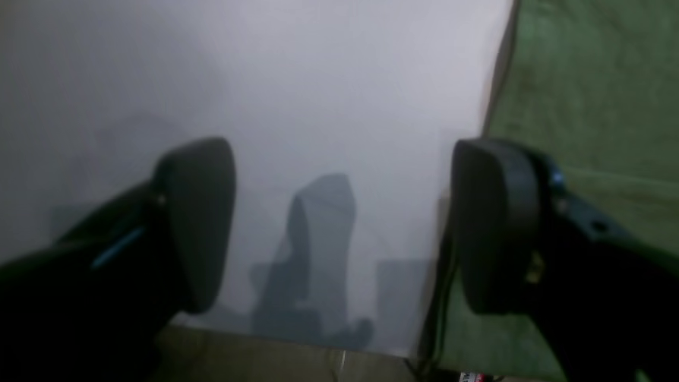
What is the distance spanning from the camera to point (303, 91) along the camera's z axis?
0.188 meters

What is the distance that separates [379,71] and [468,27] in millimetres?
44

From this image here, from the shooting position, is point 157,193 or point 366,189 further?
point 366,189

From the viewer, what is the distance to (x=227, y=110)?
0.191 metres

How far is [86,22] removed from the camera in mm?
187

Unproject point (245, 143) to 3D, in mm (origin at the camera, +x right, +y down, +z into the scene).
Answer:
(-43, -22, 193)

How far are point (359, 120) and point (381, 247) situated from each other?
0.200 ft

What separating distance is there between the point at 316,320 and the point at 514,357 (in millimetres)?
97

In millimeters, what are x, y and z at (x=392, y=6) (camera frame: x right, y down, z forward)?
(23, -82, 180)

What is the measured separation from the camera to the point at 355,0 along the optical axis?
18.0 centimetres

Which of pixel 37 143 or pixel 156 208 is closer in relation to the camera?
pixel 156 208

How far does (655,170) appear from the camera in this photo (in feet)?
0.597

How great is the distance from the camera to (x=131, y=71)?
190 millimetres

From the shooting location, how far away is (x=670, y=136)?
180mm

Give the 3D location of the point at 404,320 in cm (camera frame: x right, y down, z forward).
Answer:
(3.2, 6.3, 20.3)

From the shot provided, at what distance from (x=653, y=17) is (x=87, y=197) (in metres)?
0.272

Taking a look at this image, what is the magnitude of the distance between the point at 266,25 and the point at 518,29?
11.1 centimetres

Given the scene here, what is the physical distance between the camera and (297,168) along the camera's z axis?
194mm

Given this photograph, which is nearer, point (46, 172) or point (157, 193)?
point (157, 193)

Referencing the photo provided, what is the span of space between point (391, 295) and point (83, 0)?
196 millimetres

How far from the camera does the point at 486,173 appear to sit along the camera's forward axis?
0.275ft
